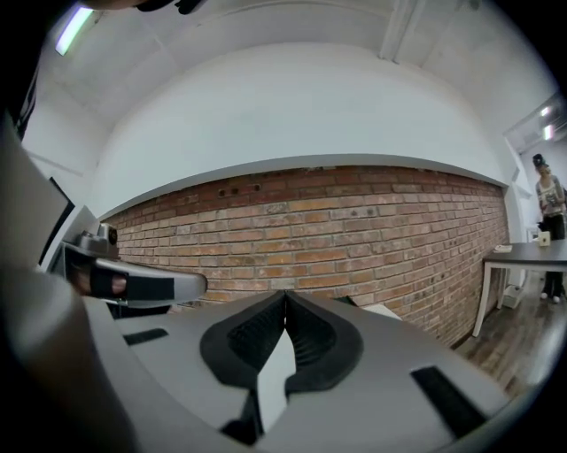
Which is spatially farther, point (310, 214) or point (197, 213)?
point (197, 213)

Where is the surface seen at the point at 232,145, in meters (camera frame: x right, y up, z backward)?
(-0.247, 0.370, -0.533)

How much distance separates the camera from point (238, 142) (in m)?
0.533

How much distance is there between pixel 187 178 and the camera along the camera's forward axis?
0.543 metres

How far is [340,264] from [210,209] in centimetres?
70.9

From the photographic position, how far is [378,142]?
0.480 meters

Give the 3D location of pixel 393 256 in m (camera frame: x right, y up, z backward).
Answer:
(0.529, -0.148, -0.550)

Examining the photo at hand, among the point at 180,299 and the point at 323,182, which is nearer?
the point at 180,299

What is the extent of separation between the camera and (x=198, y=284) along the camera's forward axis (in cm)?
11.3

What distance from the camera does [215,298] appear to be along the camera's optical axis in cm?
59.7

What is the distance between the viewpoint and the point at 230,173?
579mm

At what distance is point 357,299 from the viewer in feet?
1.777

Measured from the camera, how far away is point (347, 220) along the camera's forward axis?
0.591 metres

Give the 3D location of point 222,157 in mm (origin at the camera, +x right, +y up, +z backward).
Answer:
(-286, 312, -529)

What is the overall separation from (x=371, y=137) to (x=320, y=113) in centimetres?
26.7

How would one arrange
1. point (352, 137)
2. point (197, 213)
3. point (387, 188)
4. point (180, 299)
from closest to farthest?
point (180, 299) → point (352, 137) → point (387, 188) → point (197, 213)

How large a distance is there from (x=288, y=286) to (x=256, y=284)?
0.491ft

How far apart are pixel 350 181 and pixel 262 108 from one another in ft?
1.934

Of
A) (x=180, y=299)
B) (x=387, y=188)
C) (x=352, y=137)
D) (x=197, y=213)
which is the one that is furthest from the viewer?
(x=197, y=213)

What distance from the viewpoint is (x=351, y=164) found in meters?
0.566

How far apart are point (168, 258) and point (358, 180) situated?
116.1cm

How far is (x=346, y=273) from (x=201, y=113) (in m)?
1.213

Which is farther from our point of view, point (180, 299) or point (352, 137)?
point (352, 137)
